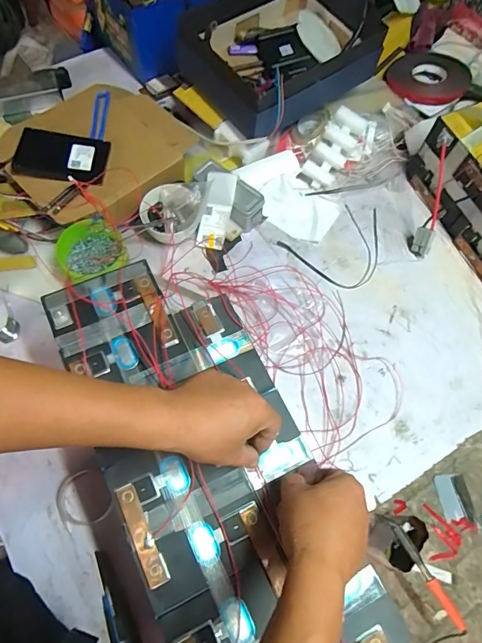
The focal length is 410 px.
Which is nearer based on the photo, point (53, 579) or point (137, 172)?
point (53, 579)

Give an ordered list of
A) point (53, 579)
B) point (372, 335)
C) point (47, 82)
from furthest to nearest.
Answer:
point (47, 82), point (372, 335), point (53, 579)

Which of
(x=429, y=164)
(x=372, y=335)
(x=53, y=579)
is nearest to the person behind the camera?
(x=53, y=579)

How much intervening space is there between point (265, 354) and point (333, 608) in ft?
1.509

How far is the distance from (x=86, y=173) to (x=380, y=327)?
628mm

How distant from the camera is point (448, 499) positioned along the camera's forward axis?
51.80 inches

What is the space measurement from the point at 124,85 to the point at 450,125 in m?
0.736

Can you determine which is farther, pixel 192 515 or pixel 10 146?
pixel 10 146

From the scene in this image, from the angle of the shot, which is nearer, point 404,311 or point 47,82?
point 404,311

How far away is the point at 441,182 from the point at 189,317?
1.951 ft

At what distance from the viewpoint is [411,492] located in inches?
51.65

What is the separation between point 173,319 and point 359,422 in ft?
1.222

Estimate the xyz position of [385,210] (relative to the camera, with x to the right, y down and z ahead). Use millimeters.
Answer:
(303, -232, 878)

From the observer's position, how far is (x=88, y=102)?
86.1 centimetres

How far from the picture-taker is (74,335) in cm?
51.9

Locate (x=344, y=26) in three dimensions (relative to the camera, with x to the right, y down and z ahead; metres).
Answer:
(0.232, -0.661, 0.956)

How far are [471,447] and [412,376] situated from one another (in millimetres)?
879

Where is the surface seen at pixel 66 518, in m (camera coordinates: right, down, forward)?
(-0.269, 0.305, 0.605)

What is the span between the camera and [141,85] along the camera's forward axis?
3.294ft

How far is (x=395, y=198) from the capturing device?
2.922 ft

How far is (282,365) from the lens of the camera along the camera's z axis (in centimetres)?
72.6

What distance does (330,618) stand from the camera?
286mm

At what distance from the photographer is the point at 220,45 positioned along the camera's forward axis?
0.914 metres
